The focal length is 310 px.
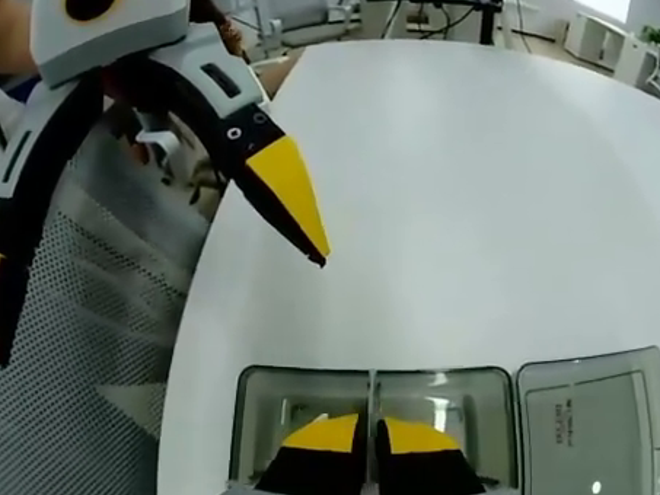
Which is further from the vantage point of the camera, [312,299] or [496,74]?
[496,74]

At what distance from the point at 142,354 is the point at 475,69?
0.56 m

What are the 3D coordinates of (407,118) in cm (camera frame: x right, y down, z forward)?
(8.0, -14.3, 30.9)

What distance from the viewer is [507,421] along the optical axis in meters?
0.10

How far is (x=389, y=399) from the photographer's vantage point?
0.471ft

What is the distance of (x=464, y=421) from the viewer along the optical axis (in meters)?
0.13

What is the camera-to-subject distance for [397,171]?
0.26 metres

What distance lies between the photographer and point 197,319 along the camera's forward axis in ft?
0.66

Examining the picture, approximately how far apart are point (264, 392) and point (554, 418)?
0.14 m

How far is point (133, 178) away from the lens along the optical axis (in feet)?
0.66

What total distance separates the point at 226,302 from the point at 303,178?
0.418ft

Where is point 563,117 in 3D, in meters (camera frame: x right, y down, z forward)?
(0.299, -0.187, 0.297)

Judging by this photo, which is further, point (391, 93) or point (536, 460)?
point (391, 93)

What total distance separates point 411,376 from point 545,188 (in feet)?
0.72

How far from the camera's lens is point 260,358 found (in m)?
0.18

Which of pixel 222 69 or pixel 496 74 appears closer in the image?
pixel 222 69

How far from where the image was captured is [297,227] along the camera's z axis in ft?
0.37
